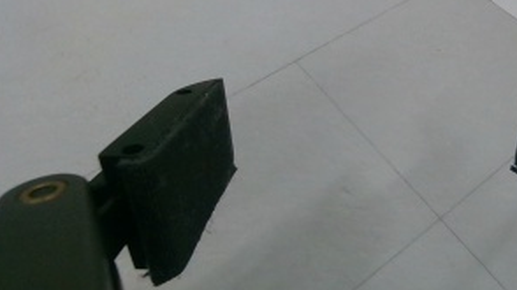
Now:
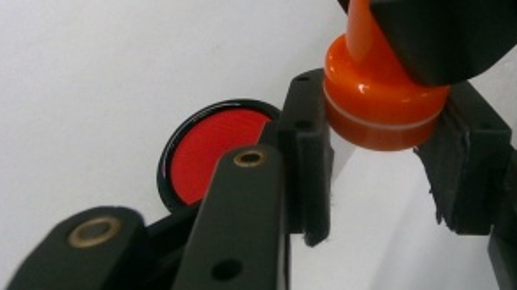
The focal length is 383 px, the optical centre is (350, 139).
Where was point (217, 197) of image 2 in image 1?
on the gripper
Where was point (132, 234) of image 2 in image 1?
on the gripper
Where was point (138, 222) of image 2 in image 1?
on the gripper
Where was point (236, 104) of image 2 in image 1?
out of view
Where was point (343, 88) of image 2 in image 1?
moved
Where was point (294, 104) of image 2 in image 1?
on the gripper
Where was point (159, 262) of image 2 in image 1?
on the gripper
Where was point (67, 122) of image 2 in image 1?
out of view
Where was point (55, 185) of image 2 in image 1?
out of view
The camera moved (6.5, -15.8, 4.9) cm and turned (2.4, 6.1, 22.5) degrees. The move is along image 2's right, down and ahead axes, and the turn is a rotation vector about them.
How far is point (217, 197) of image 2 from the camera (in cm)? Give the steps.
Same point in image 1: it moves with the camera, so can't triangulate
Estimated depth ≈ 6.8 cm
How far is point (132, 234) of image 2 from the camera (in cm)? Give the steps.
Same point in image 1: it moves with the camera, so can't triangulate
Estimated depth ≈ 5.9 cm
